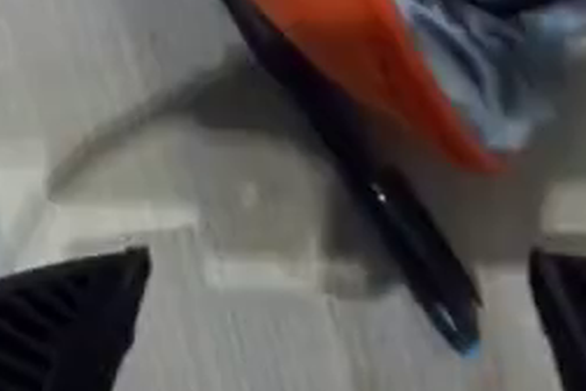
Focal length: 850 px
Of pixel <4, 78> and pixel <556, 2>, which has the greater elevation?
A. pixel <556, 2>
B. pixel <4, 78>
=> A.
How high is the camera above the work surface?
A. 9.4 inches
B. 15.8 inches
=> A.
